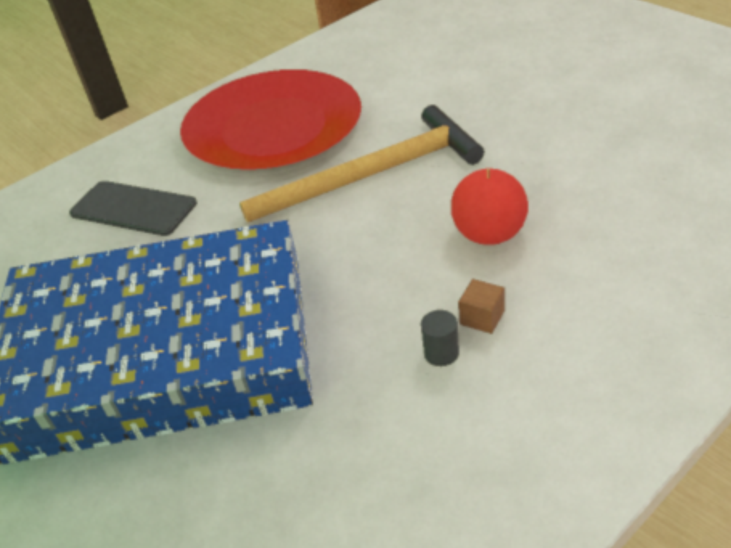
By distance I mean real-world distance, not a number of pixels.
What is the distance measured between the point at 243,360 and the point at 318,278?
17.3 centimetres

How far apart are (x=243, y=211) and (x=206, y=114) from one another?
0.230 meters

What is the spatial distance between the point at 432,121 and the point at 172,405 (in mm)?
495

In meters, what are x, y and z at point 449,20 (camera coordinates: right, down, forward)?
(0.128, -0.387, 1.247)

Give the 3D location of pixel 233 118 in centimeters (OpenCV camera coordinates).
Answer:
(-17.4, -20.7, 110.1)

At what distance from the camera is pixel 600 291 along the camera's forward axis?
0.791 metres

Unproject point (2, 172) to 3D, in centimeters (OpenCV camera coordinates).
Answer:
(-115.1, -32.1, 268.3)

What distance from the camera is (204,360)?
28.09 inches

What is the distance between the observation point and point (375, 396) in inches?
28.80

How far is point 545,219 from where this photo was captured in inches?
34.67

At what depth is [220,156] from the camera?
1.021 meters

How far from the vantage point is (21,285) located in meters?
0.818

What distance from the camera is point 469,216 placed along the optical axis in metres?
0.818

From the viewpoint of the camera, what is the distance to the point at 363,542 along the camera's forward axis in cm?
62.8

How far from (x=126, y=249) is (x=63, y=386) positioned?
17.6 centimetres

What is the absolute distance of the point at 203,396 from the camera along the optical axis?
2.307 feet
